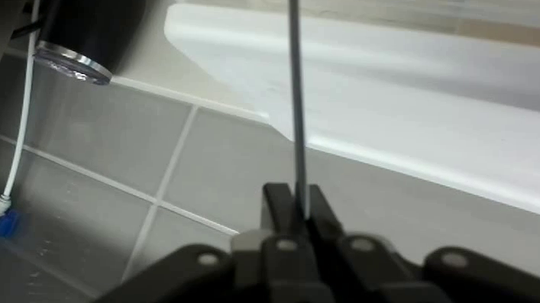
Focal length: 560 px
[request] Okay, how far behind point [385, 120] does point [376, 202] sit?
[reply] Roughly 15.4 cm farther from the camera.
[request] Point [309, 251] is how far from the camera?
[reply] The depth is 12.8 cm.
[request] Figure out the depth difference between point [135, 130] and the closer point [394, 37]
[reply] Point [135, 130] is farther by 34.4 cm.
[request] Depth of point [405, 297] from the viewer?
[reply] 10.5 cm from the camera.
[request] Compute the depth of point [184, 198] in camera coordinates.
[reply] Estimated at 50.9 cm.
